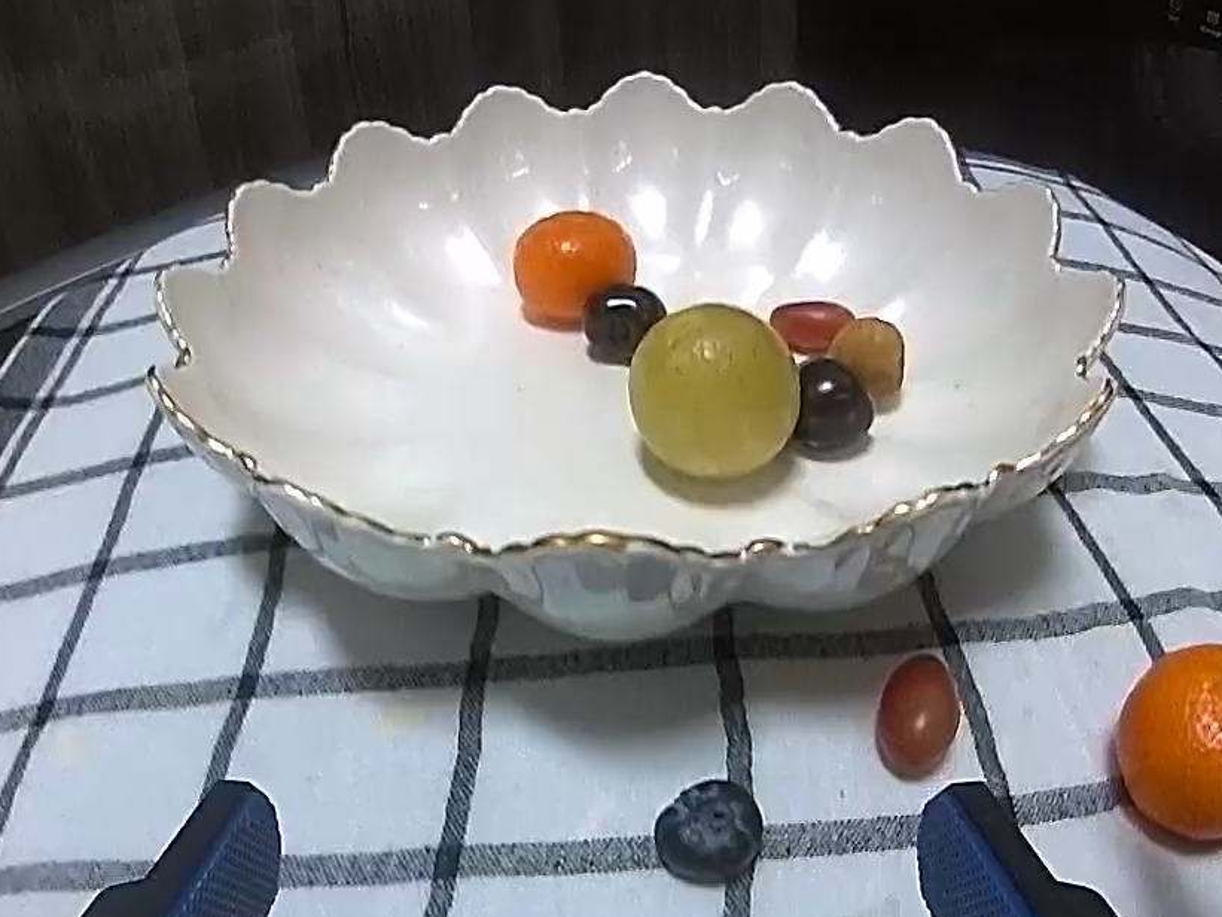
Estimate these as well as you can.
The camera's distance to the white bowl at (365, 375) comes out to 12 inches.
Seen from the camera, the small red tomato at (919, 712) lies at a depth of 8 inches.
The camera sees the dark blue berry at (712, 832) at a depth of 7 inches.
